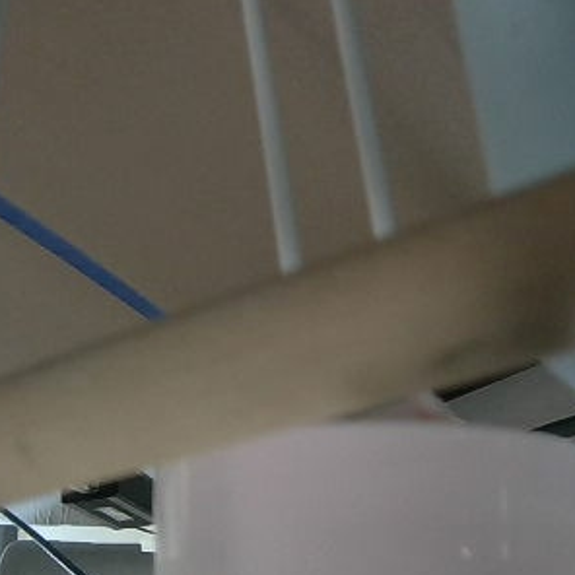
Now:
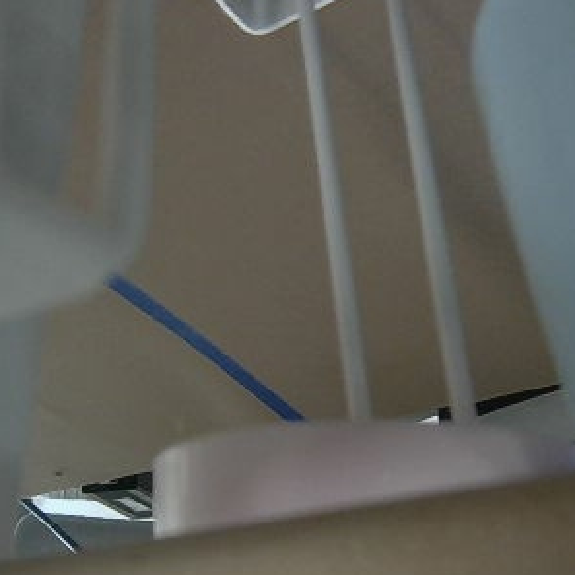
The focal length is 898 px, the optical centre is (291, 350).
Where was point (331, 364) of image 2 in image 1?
hidden
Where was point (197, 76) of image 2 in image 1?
[145, 32]
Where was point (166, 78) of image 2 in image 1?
[114, 36]
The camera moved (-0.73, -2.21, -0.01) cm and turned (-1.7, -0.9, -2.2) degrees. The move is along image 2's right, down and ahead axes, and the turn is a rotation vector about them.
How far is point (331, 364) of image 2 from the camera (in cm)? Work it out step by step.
Same point in image 1: hidden, so can't triangulate
Depth by eye ≈ 42.0 cm
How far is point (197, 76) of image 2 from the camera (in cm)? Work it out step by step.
Same point in image 1: (145, 32)
Lens distortion: small
Corrected for the turn = (145, 32) rotated by (1.7, 0.9, 2.2) degrees = (171, -3)
Disparity in y = -3 - 76 = -79 px
Pixels from centre = -3 - 350 = -353 px
Depth = (focal length · move down - pixels from centre · move ahead) / disparity = (898 · (-2.21) - (-353) · (-0.01)) / (-79) = (-1984.58 - 3.53) / (-79) = -1988.11 / (-79) = 25.2 cm
